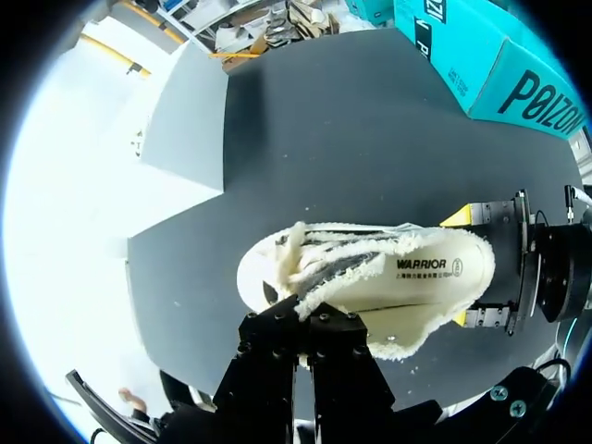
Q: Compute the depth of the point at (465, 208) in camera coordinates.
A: roughly 5.2 inches
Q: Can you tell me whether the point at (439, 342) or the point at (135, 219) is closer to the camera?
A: the point at (439, 342)
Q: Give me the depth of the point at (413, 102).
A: roughly 7.5 inches
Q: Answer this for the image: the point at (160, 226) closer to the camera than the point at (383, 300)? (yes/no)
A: no
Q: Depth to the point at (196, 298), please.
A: roughly 10.6 inches
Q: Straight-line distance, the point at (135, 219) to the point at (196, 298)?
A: roughly 7.6 inches
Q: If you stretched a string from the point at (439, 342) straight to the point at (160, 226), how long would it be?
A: roughly 19.3 inches
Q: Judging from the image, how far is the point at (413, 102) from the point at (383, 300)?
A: roughly 9.8 inches
